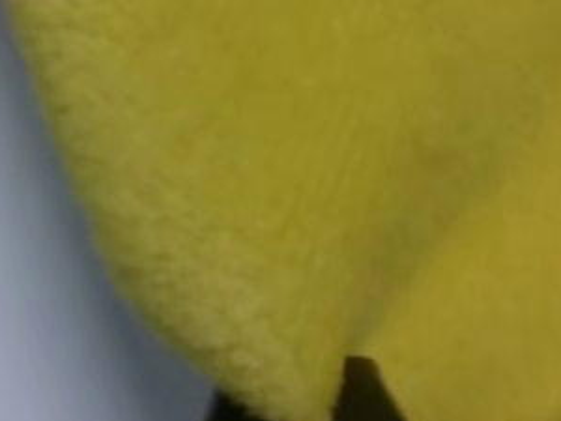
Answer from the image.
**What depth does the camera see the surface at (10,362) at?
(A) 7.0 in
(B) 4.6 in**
A

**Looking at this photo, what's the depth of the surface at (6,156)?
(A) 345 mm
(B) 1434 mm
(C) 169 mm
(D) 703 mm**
C

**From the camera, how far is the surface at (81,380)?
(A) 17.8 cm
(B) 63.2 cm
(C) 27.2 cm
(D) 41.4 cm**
A

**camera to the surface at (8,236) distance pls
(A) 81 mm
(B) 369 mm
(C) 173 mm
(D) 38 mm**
C

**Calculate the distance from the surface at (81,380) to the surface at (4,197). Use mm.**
31 mm

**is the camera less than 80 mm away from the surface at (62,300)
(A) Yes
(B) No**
B

